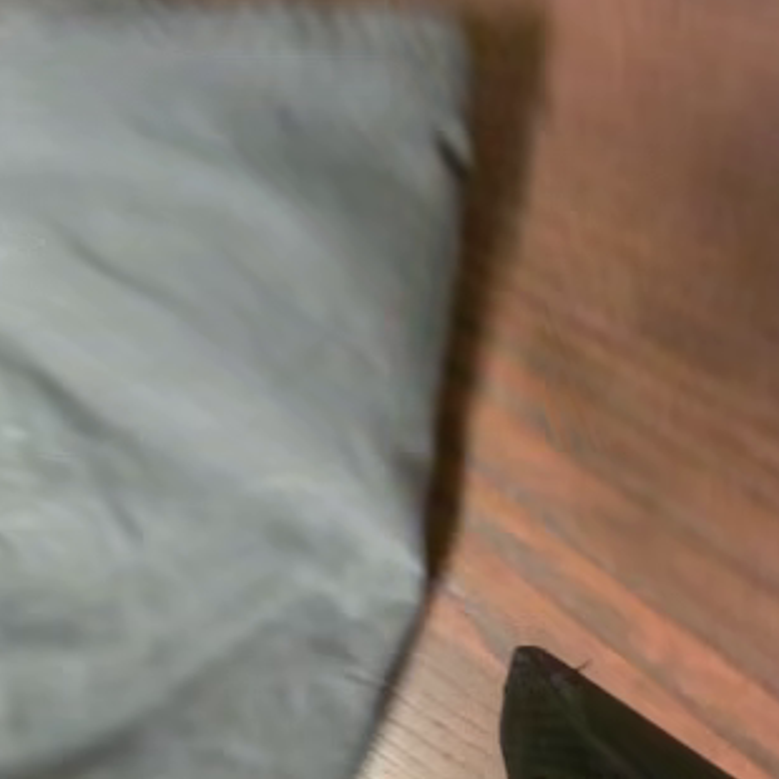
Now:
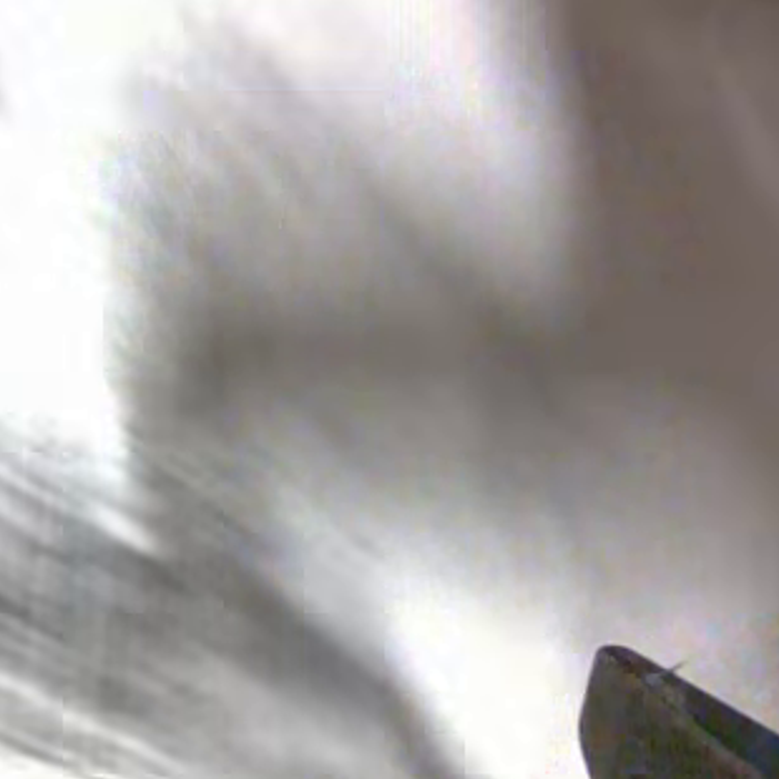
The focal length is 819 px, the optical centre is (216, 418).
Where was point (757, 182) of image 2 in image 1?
out of view
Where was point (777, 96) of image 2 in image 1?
out of view
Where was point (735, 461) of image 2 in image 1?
out of view
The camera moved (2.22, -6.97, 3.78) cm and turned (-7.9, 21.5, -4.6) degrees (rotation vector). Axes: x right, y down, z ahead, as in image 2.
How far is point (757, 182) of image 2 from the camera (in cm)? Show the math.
Match in image 1: out of view, so can't triangulate
Depth ≈ 17.9 cm
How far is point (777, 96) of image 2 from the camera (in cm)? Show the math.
Match in image 1: out of view, so can't triangulate
Depth ≈ 17.7 cm
